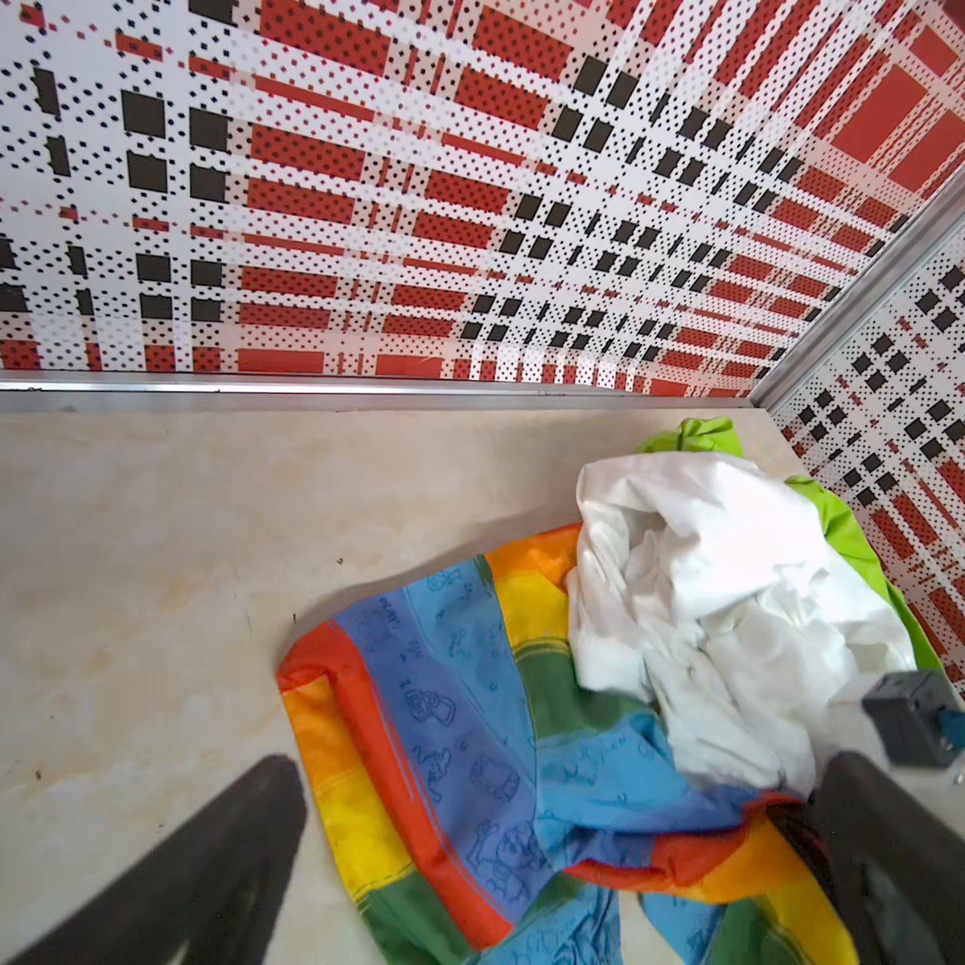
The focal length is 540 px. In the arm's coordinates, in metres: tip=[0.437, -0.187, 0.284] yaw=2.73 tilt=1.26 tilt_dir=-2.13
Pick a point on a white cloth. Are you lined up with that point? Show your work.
White cloth: at (729, 621)
Spot straight below the gripper: (334, 954)
Gap right in the picture ≈ 0.191 m
Gap up in the picture ≈ 0.151 m
Picture right, in the arm's axes = (cos(yaw), sin(yaw)) = (cos(2.73), sin(2.73)) = (-0.916, 0.400)
Picture up, in the arm's axes = (-sin(yaw), cos(yaw)) = (-0.400, -0.916)
Move = gap right × picture right + gap up × picture up = 0.191 × (-0.916, 0.400) + 0.151 × (-0.400, -0.916) = (-0.235, -0.062) m
Target = tip + move = (0.437, -0.187) + (-0.235, -0.062) = (0.202, -0.249) m
Distance to move = √((-0.235)² + (-0.062)²) = 0.243 m
Lined up (within 0.02 m)? 0.243 ≥ 0.02, so no
